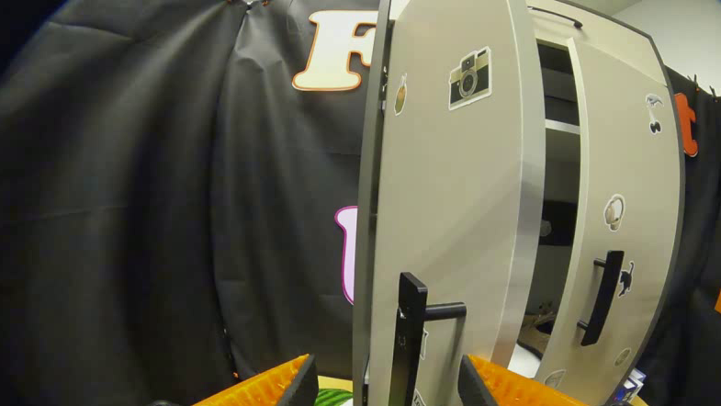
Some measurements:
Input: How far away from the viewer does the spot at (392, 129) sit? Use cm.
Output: About 31.2 cm.
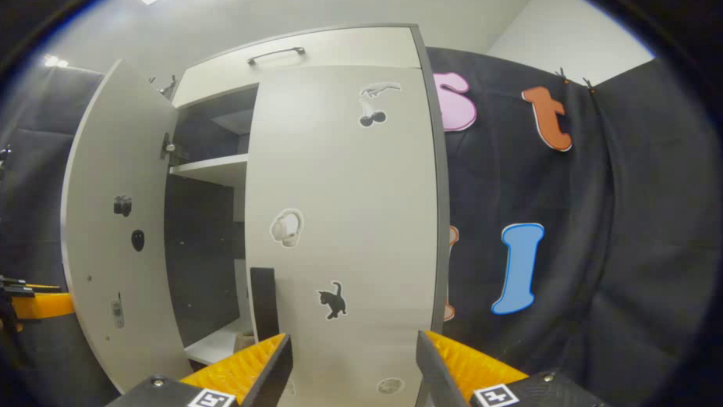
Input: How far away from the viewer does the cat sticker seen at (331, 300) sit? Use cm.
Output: About 29.2 cm.
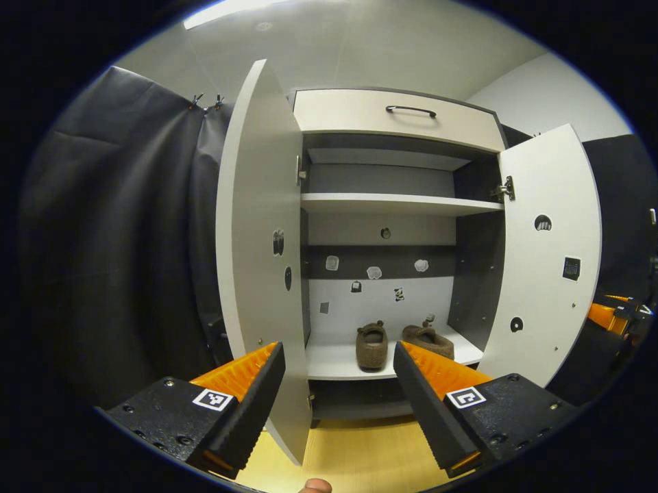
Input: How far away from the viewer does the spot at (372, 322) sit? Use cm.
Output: About 68.2 cm.
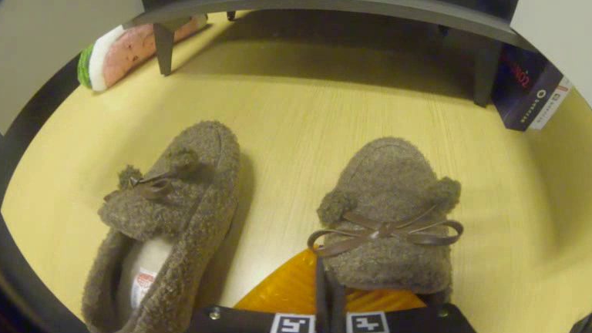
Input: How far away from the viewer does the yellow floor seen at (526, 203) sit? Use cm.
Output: About 17.1 cm.
